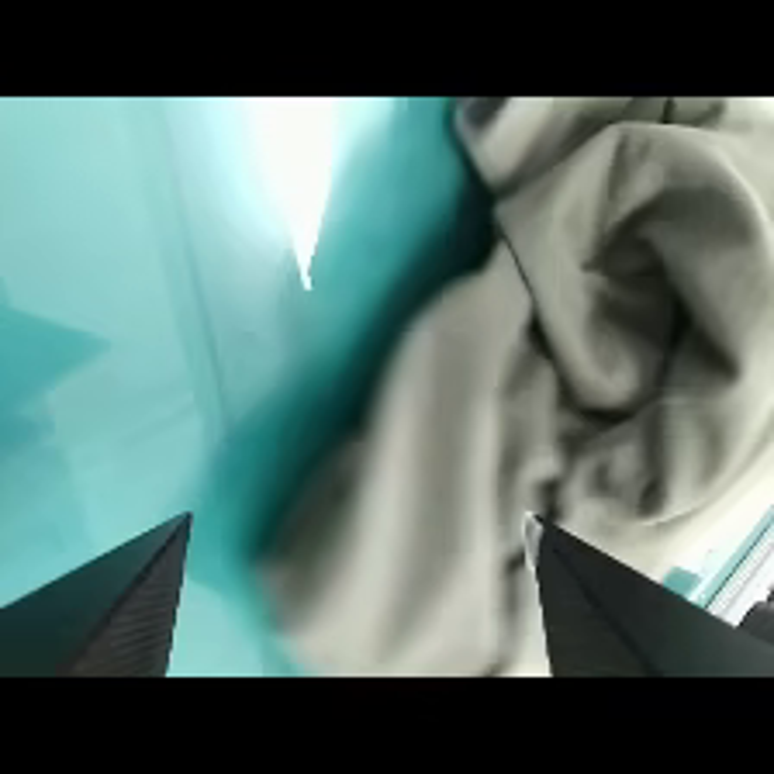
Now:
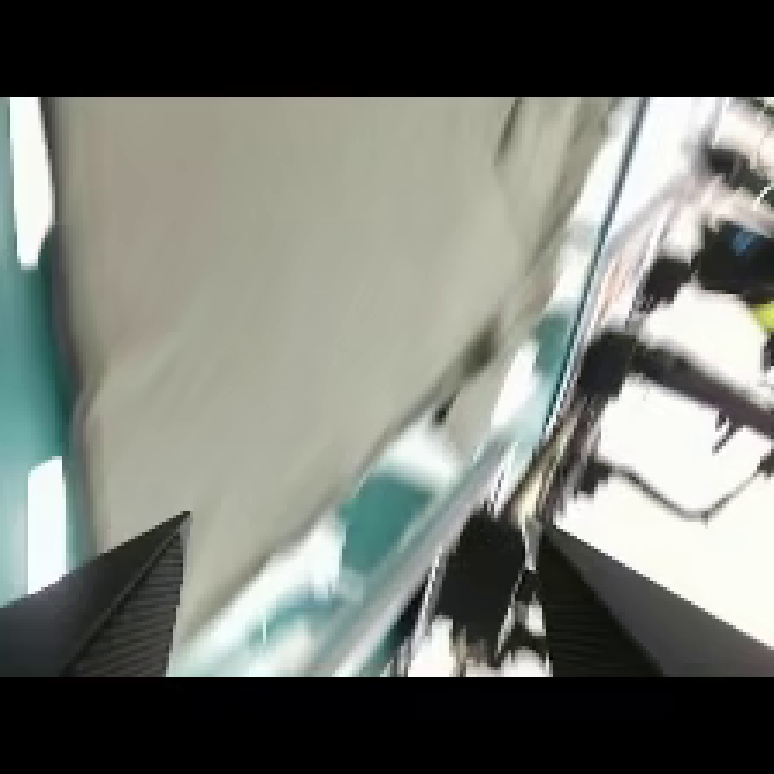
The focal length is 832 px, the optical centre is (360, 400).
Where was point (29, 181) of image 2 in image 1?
out of view
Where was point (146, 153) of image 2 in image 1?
out of view
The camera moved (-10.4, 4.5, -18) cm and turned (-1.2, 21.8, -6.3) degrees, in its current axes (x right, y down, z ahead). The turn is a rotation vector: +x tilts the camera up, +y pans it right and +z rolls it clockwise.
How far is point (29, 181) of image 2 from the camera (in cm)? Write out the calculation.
Same point in image 1: out of view, so can't triangulate
Depth by eye ~ 20.3 cm
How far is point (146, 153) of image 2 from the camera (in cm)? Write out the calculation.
Same point in image 1: out of view, so can't triangulate
Depth by eye ~ 23.6 cm
